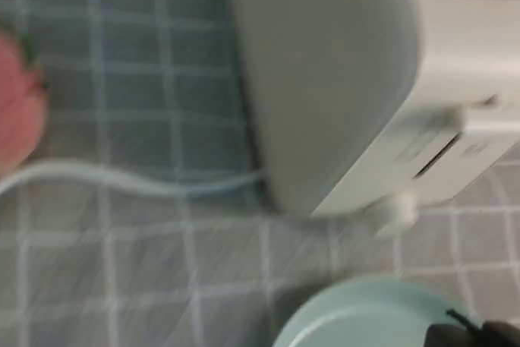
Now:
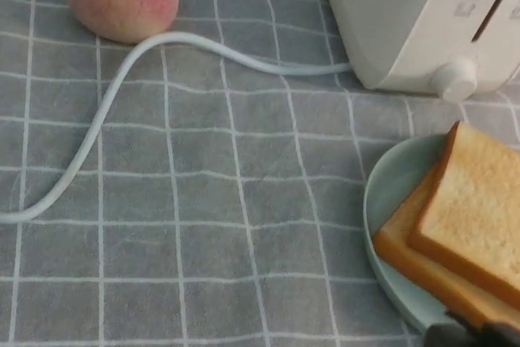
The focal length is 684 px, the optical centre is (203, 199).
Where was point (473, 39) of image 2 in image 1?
[416, 176]
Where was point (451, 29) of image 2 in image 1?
[390, 171]
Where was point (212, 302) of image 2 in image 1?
out of view
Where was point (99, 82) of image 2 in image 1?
out of view
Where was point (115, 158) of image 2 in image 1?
out of view
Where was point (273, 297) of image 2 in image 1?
out of view
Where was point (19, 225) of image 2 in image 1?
out of view
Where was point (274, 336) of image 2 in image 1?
out of view
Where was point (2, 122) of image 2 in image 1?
out of view
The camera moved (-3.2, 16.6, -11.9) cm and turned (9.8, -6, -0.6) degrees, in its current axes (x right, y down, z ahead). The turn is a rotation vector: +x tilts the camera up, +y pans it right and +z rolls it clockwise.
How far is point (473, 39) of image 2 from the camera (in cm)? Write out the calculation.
In image 1: (416, 176)
Lens distortion: small
Corrected for the turn = (416, 176) rotated by (-9.8, 6, 0.6) degrees = (500, 298)
Parallax in y = 298 − 39 = 259 px
Pixels from centre = 298 − 199 = 99 px
Depth = (focal length × move down − pixels from centre × move ahead) ÷ parallax = (684 × 16.6 − 99 × (-11.9)) ÷ 259 = (11354.4 − (-1178.1)) ÷ 259 = 12532.5 ÷ 259 = 48.4 cm
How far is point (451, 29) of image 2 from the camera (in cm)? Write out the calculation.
In image 1: (390, 171)
Lens distortion: small
Corrected for the turn = (390, 171) rotated by (-9.8, 6, 0.6) degrees = (471, 292)
Parallax in y = 292 − 29 = 263 px
Pixels from centre = 292 − 199 = 93 px
Depth = (focal length × move down − pixels from centre × move ahead) ÷ parallax = (684 × 16.6 − 93 × (-11.9)) ÷ 263 = (11354.4 − (-1106.7)) ÷ 263 = 12461.1 ÷ 263 = 47.4 cm
